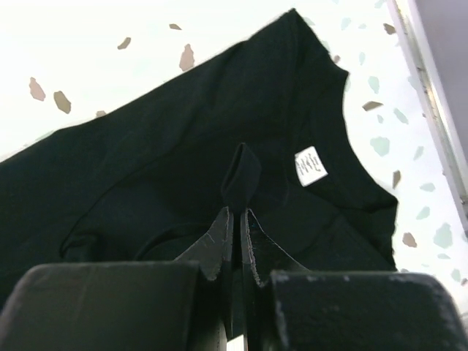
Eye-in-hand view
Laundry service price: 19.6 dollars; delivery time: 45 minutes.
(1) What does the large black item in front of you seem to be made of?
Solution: Soft cloth
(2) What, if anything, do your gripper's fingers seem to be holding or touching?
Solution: Some of the black fabric
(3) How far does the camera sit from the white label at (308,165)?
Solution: Around 0.270 m
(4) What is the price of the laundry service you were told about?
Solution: 19.6 dollars
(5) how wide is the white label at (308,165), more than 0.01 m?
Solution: Yes
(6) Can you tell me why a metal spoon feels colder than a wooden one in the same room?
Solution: Metal conducts heat away from the hand faster than wood does.
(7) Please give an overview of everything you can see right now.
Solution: A black piece of fabric, possibly a garment, is spread over a pale surface with scattered grey, brown and greenish speckles. A small white tag shows on the fabric, and the dark gripper reaches in from the bottom of the view. A greyish edge runs along the right side.
